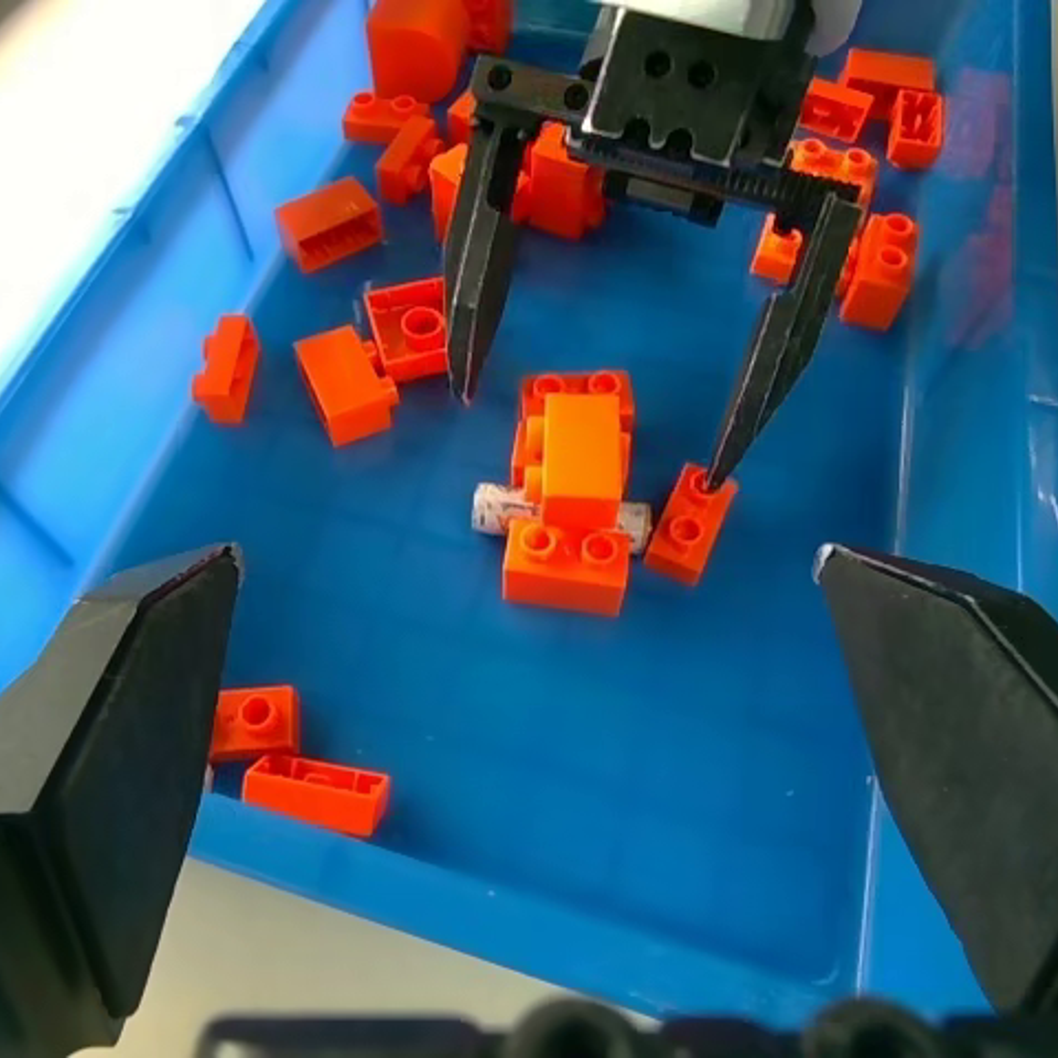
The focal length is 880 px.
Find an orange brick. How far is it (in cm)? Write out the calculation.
Position in the image: (677, 552)
Opposite edges: (669, 575), (705, 488)
Apparent size = √((705 - 669)² + (575 - 488)²) = 94 px
Real size ≈ 2.5 cm
Depth = focal length × real size / apparent size = 880 × 2.5 / 94 = 23.4 cm
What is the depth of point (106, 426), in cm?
22.6
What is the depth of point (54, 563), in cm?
21.6
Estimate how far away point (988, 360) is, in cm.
20.1
